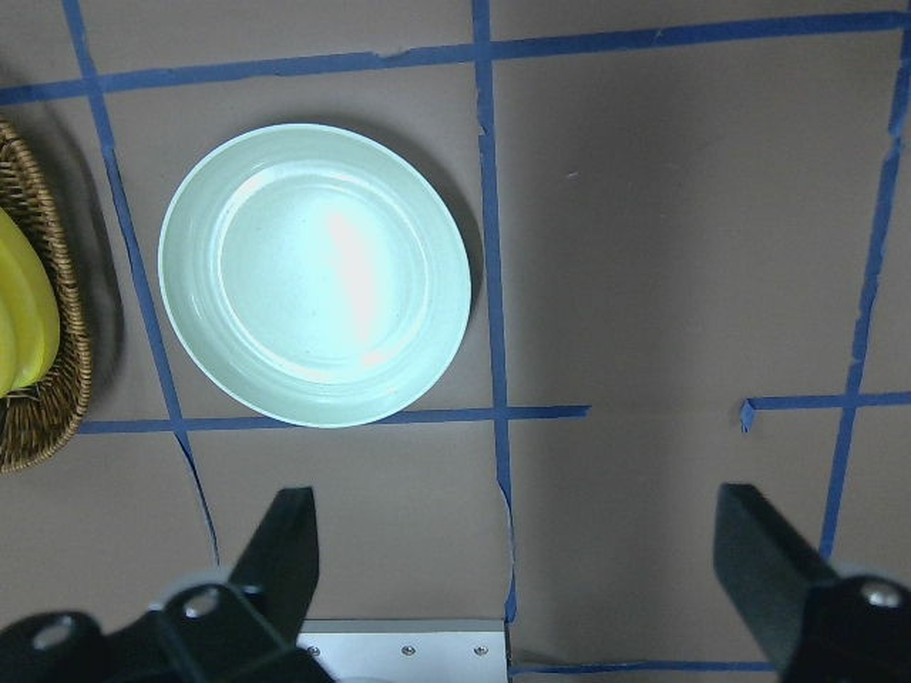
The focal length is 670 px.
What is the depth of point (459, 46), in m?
0.382
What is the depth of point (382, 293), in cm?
43.2
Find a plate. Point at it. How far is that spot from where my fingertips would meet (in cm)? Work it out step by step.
Where the fingertips would meet: at (514, 501), depth ~ 15.9 cm
Plate: at (315, 278), depth ~ 43.2 cm
Forward = object depth - fingertip depth = 43.2 - 15.9 = 27.3 cm
Right of the fingertips ~ -10.9 cm
Down from the fingertips ~ -7.8 cm
Total distance = sqrt(forward**2 + right**2 + down**2) = sqrt(27.3**2 + (-10.9)**2 + (-7.8)**2) = 30.4 cm
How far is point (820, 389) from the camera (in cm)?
45.0
